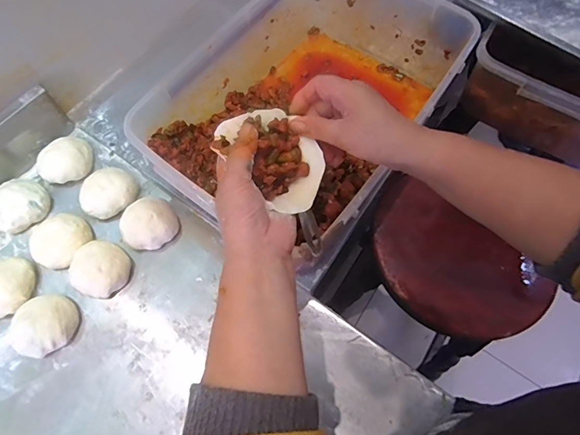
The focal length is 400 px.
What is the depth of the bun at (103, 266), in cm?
53.0
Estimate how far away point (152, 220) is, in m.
0.530
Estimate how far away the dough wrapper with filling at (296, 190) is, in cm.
37.9
